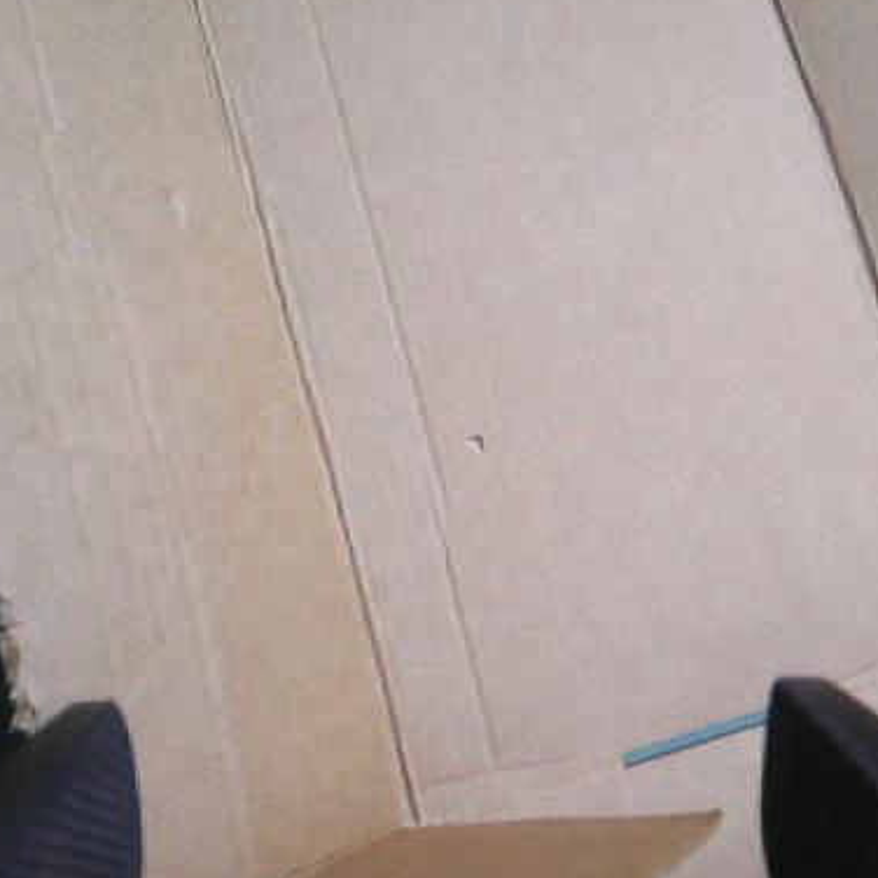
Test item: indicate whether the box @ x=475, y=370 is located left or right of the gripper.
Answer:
right
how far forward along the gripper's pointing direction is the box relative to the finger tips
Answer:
0.217 metres
